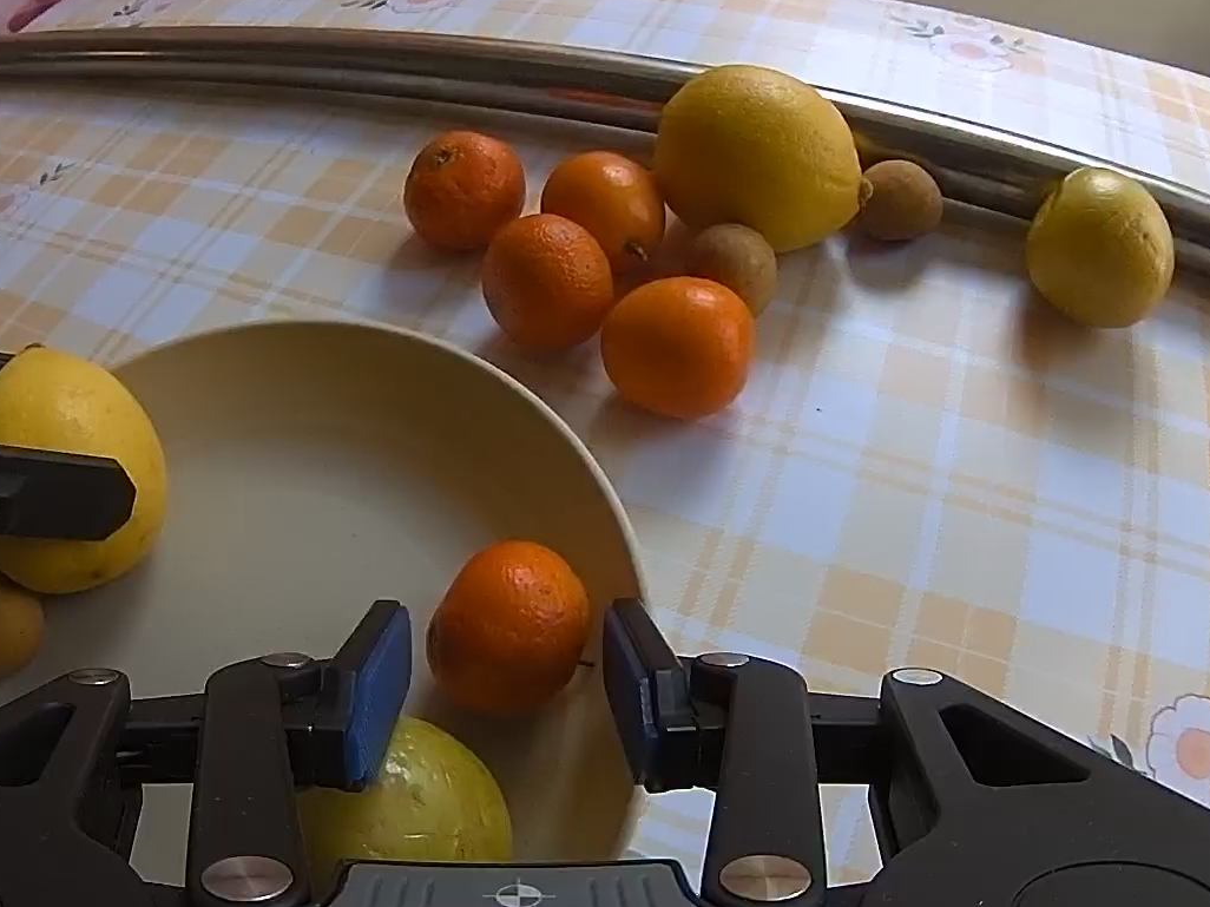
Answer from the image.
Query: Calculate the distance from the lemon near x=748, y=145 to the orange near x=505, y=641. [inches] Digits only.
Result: 6.0
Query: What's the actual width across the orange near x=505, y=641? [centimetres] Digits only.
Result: 2.8
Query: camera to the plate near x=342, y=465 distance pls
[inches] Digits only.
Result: 9.0
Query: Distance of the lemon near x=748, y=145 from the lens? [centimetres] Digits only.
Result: 23.0
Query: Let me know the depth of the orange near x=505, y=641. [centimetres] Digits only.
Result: 16.0
